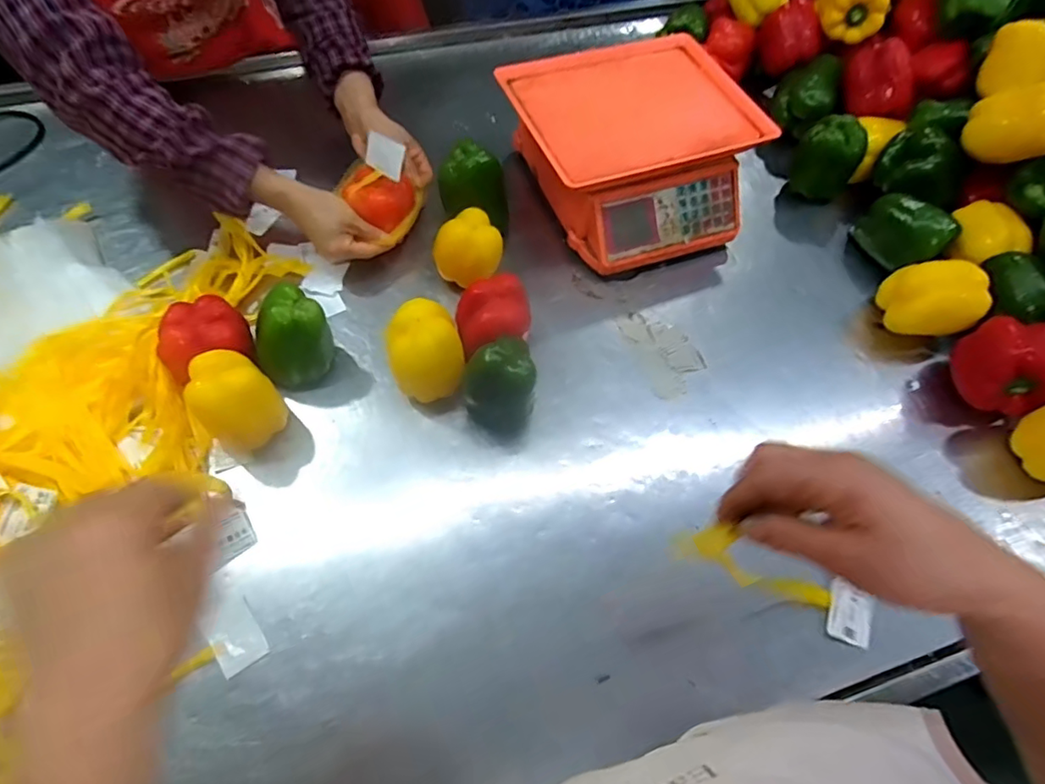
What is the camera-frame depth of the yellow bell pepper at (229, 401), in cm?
56.4
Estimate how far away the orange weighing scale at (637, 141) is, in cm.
74.8
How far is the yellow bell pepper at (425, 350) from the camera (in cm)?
59.5
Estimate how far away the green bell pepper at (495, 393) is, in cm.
57.7
